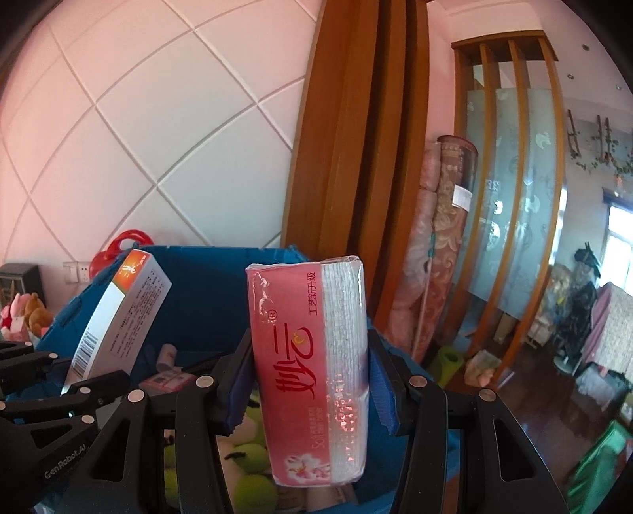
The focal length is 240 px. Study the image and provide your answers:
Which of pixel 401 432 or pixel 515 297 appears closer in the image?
pixel 401 432

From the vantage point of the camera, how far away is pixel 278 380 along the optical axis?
92 mm

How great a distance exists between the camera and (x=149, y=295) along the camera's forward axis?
145mm

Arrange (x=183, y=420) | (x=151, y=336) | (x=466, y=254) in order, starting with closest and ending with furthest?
(x=183, y=420) < (x=151, y=336) < (x=466, y=254)

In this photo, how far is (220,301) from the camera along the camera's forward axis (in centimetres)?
56.4

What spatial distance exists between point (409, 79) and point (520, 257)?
893mm

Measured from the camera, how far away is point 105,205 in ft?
1.809

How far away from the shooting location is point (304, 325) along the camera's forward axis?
0.302 ft

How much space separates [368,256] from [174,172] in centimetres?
69.6

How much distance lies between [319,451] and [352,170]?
28.65 inches

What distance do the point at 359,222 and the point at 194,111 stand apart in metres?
0.651

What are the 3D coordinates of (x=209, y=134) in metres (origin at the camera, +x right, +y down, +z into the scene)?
(-0.313, -0.417, 0.623)

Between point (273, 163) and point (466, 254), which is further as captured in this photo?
point (466, 254)

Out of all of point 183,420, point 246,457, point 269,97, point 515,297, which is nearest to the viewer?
point 183,420

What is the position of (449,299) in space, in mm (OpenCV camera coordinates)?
(721, 157, 1126)

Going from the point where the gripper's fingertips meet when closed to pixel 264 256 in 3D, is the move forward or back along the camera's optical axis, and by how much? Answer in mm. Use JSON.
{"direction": "forward", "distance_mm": 449}

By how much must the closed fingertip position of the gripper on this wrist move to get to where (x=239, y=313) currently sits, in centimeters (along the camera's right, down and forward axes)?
(-18.2, 7.4, 46.0)

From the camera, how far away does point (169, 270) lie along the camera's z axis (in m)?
0.503

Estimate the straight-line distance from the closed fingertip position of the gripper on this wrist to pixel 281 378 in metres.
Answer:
0.041

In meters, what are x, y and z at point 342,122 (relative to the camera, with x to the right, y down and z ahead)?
(0.094, -0.447, 0.646)

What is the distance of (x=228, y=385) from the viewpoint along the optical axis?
73 millimetres

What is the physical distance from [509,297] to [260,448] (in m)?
1.175

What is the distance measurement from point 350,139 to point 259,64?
1.355ft

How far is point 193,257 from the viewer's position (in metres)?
0.517

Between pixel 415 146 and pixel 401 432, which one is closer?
pixel 401 432

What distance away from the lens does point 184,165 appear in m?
0.627

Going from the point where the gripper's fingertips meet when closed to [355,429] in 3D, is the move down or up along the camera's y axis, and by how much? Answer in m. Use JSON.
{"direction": "down", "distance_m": 0.035}
